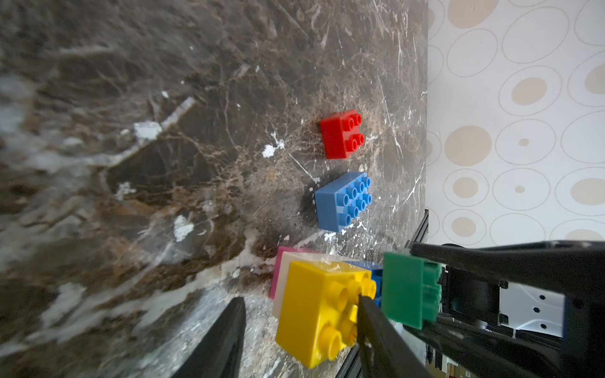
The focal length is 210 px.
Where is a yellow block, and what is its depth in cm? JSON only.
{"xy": [326, 285], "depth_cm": 8.4}
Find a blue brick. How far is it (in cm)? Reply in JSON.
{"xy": [341, 200], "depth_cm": 16.2}
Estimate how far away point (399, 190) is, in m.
0.384
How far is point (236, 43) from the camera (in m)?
0.111
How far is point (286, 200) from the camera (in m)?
0.146
